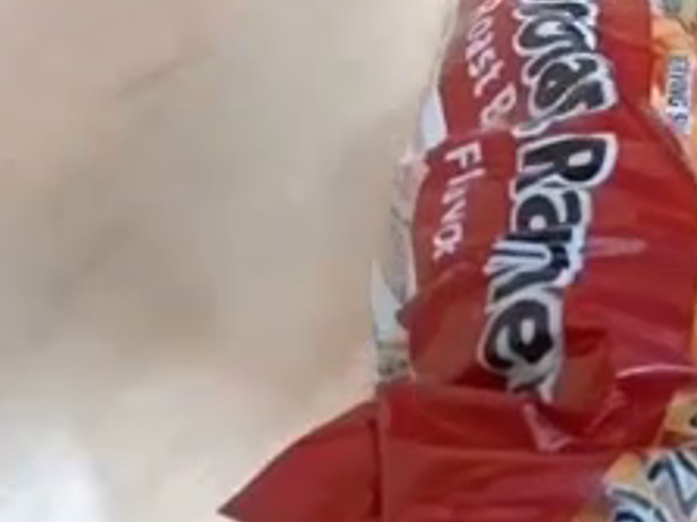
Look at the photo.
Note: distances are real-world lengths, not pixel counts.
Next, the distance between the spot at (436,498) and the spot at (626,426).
Looks like 1.5 centimetres.
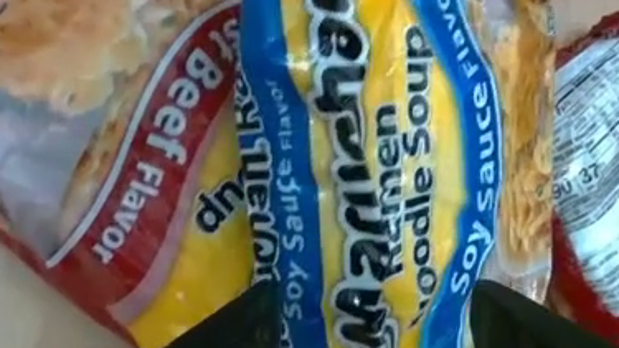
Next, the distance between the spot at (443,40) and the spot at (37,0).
Looks like 8.7 centimetres.
